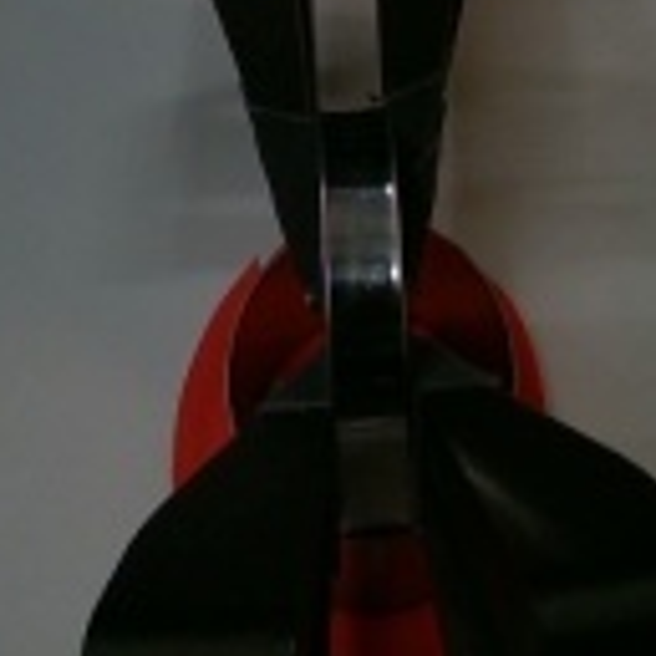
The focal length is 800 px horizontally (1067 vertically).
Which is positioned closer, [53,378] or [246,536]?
[246,536]

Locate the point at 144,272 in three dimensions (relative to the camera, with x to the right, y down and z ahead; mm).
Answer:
(-43, -10, 188)

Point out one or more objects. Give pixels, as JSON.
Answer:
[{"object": "dough", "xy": [251, 399]}]

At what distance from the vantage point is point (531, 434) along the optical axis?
103 mm

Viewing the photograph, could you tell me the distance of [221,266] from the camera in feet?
0.61

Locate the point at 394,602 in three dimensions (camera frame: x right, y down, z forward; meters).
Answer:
(0.012, 0.036, 0.140)

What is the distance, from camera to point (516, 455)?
9.9 centimetres

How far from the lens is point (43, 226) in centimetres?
19.5

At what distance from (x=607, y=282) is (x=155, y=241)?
0.11 meters

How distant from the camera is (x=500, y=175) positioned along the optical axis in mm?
194

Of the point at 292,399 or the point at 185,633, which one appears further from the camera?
the point at 292,399

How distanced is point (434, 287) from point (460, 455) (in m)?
0.07

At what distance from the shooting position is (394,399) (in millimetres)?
119

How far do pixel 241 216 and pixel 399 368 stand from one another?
3.34 inches

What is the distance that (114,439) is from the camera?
17.2cm

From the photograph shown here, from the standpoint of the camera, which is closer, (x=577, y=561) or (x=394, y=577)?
(x=577, y=561)

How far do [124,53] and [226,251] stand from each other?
0.197ft

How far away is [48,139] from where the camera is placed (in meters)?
0.21
